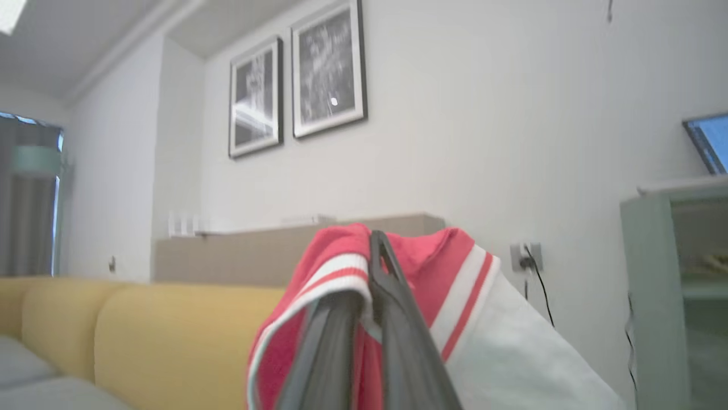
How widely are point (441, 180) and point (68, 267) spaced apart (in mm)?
2774

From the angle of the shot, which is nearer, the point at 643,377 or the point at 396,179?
the point at 643,377

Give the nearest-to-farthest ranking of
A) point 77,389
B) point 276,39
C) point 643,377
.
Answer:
1. point 643,377
2. point 77,389
3. point 276,39

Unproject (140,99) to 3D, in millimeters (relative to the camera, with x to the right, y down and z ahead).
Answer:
(-1405, -736, 1690)

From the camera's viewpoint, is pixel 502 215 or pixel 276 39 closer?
pixel 502 215

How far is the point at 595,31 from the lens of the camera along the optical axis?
0.851 meters

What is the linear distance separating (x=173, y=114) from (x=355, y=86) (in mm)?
1197

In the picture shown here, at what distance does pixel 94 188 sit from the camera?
74.89 inches

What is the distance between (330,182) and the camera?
1.284 m

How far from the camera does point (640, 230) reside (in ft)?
2.298

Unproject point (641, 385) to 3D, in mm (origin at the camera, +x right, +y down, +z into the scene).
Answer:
(746, 453, 693)

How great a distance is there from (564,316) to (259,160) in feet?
4.921

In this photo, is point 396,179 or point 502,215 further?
point 396,179

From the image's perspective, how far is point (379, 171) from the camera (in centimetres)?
117.4

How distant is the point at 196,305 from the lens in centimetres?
78.7

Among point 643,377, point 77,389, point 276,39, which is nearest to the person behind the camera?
point 643,377

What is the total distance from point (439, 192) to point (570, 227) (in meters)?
0.428

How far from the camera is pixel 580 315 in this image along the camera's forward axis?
2.662ft

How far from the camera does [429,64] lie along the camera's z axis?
1103 mm

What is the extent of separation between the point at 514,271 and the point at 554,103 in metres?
0.571

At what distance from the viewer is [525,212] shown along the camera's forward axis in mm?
910

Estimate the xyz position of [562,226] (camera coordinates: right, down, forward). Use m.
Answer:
(0.624, 0.032, 0.856)

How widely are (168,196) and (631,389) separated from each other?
2.155 meters
